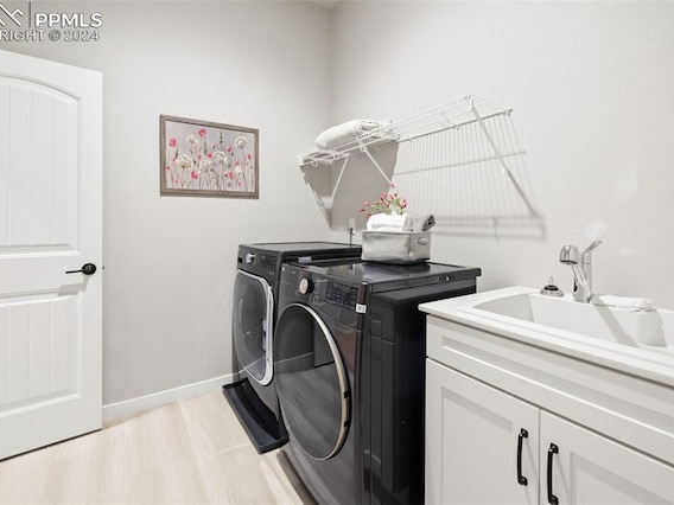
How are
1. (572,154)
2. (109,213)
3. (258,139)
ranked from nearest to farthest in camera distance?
(572,154) < (109,213) < (258,139)

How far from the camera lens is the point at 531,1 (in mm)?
1506

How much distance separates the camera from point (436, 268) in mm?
1601

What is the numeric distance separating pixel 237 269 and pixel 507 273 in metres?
1.65

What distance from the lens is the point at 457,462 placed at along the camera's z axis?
107cm

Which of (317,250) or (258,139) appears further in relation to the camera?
(258,139)

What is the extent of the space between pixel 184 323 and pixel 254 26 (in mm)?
2100

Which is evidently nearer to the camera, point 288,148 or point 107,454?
point 107,454

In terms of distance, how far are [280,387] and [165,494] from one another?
64cm

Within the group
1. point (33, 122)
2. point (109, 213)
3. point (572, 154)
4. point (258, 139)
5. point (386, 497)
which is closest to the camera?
point (386, 497)

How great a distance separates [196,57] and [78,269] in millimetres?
1486

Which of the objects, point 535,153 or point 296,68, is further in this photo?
point 296,68

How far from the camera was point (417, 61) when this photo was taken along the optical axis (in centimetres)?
205

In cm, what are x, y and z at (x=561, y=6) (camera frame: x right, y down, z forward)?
(88, -97, 140)

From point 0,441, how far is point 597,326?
2648 mm

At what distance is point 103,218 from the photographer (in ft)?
6.68

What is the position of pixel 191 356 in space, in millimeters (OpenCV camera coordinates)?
(-969, 692, 2357)

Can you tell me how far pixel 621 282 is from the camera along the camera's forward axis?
4.20ft

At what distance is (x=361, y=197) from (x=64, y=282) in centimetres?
183

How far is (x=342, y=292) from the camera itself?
1.25m

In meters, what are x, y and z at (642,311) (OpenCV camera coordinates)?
(0.96, 0.19, 1.13)

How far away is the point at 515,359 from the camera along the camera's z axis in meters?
0.93

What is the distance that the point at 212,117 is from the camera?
236 cm
